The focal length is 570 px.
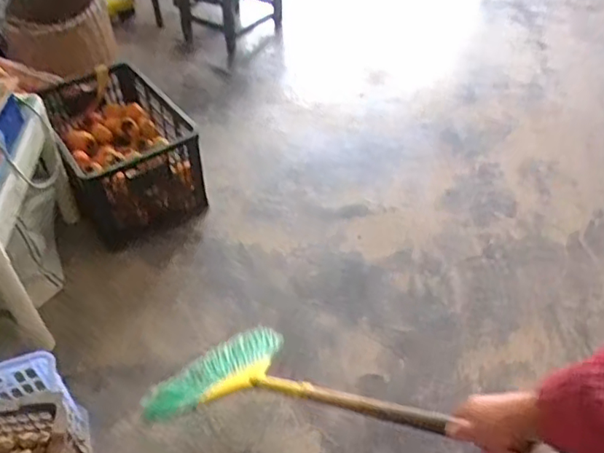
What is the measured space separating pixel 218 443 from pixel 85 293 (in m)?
0.568

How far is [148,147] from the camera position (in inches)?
72.62

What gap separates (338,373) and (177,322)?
1.396 feet

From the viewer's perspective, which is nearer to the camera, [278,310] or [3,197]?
[3,197]

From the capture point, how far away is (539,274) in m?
1.589

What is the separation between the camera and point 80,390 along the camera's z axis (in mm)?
1332

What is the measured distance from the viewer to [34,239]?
1523 millimetres

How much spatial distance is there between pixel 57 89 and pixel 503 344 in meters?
1.513

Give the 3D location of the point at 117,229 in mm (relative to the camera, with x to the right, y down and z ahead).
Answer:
(-518, 7, 1608)

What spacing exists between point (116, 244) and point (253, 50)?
48.20 inches

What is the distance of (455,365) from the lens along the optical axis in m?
1.414

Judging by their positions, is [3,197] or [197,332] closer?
[3,197]

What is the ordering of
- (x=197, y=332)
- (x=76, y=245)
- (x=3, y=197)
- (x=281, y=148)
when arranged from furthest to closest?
(x=281, y=148) → (x=76, y=245) → (x=197, y=332) → (x=3, y=197)

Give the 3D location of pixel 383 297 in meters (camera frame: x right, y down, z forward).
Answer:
(0.217, 0.189, 1.518)

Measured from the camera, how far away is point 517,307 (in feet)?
4.942

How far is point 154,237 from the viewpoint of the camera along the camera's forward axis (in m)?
1.635

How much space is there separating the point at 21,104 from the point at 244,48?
1.232 meters

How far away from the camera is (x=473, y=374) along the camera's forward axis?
140.3 centimetres

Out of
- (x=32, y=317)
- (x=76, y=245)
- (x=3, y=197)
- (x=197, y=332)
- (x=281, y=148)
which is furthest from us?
(x=281, y=148)

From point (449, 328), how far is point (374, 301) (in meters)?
0.202

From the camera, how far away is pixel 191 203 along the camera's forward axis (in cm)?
169.4

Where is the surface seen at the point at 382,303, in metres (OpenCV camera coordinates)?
(0.213, 0.203, 1.508)
